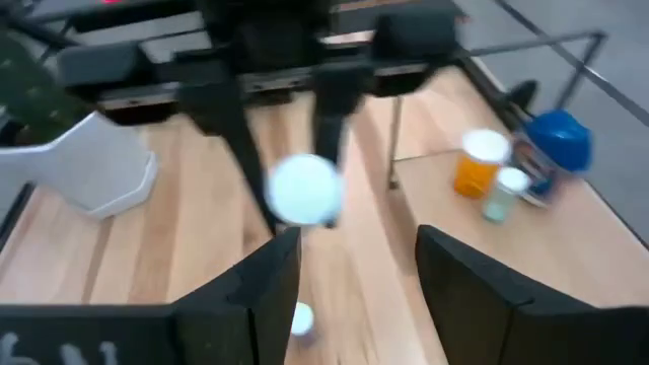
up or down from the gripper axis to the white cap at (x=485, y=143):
down
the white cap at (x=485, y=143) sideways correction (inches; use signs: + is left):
-5.7
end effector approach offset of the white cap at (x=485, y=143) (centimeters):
22.4
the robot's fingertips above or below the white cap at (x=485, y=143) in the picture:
below
